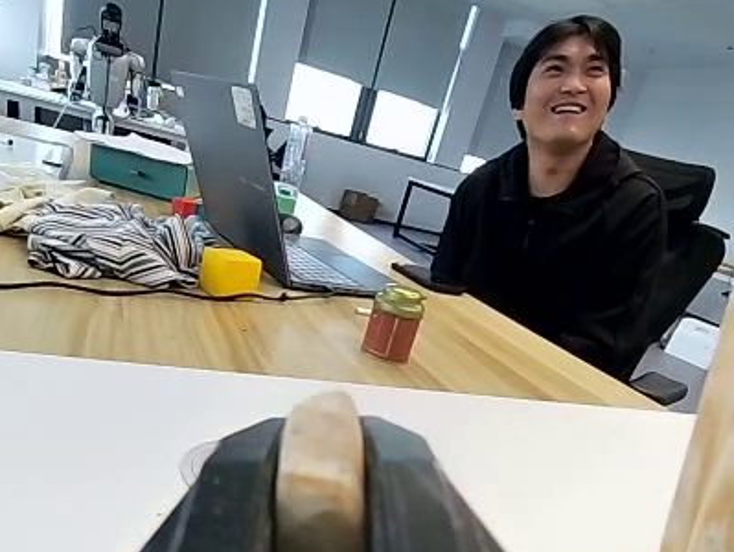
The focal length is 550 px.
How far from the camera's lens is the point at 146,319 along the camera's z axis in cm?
47.6

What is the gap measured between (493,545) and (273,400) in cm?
31.8

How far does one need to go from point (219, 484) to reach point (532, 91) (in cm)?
110.2

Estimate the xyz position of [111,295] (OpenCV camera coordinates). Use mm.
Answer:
(-238, 17, 504)

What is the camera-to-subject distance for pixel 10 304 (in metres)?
0.428

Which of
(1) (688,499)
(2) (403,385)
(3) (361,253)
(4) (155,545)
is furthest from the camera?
(3) (361,253)

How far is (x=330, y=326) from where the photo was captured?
23.39 inches

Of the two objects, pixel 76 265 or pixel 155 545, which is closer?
pixel 155 545

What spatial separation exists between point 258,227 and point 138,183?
40.6cm

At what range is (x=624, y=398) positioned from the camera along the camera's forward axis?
2.126 feet

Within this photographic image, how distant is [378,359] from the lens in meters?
0.544

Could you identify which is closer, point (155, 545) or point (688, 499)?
point (155, 545)

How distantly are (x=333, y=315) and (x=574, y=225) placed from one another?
593 millimetres

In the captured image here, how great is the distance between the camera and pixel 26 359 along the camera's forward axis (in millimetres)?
323

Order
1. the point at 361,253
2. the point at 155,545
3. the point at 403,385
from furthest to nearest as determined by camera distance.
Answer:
the point at 361,253, the point at 403,385, the point at 155,545

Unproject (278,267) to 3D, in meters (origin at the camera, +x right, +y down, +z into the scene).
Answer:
(-0.111, -0.010, 0.707)

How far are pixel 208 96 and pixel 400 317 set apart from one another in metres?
0.428

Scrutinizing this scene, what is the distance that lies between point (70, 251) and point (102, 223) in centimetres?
5.9

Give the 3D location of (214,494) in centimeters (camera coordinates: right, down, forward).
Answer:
(-2.0, 2.8, 6.7)

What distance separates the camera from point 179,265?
0.602 metres

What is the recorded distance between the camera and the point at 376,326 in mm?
558

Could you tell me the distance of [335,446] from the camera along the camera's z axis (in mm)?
76

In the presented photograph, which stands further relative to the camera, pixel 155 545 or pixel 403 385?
pixel 403 385
